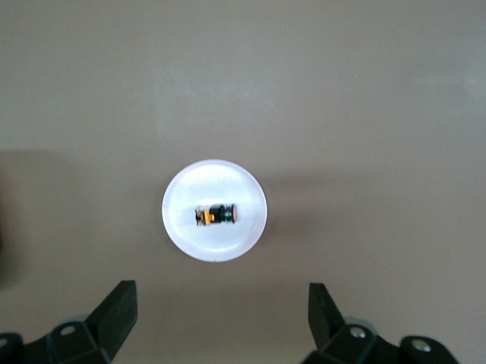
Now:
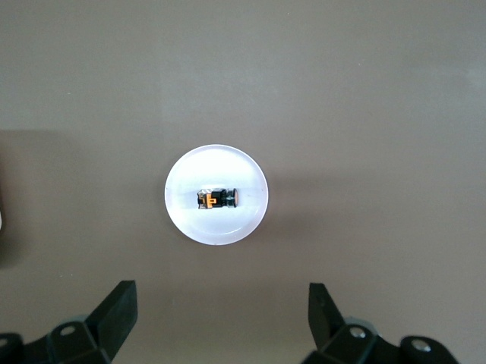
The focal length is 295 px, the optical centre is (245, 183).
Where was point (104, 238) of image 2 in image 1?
[102, 256]
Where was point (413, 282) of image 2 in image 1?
[416, 293]
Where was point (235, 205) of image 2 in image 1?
[233, 220]
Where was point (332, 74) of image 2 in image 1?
[328, 86]
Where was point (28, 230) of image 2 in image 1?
[25, 250]
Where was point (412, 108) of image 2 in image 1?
[410, 118]
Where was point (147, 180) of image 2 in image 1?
[144, 197]
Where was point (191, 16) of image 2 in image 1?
[185, 32]
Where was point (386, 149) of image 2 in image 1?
[385, 159]
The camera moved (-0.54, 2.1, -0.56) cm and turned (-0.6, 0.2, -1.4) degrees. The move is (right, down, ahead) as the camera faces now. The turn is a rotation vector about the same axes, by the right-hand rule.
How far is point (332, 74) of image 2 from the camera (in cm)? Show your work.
In image 1: (328, 86)
Lens distortion: small
Corrected for the turn = (328, 86) rotated by (0.6, -0.2, 1.4) degrees = (330, 85)
Disparity in y = 85 - 74 = 11 px
Pixels from centre = 85 - 183 = -98 px
Depth = (focal length · move down - pixels from centre · move ahead) / disparity = (295 · 2.1 - (-98) · (-0.56)) / 11 = (619.5 - 54.88) / 11 = 564.62 / 11 = 51.3 cm
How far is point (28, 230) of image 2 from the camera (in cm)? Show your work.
In image 1: (25, 250)
Lens distortion: small
Corrected for the turn = (25, 250) rotated by (0.6, -0.2, 1.4) degrees = (22, 242)
Disparity in y = 242 - 230 = 12 px
Pixels from centre = 242 - 183 = 59 px
Depth = (focal length · move down - pixels from centre · move ahead) / disparity = (295 · 2.1 - 59 · (-0.56)) / 12 = (619.5 - (-33.04)) / 12 = 652.54 / 12 = 54.4 cm
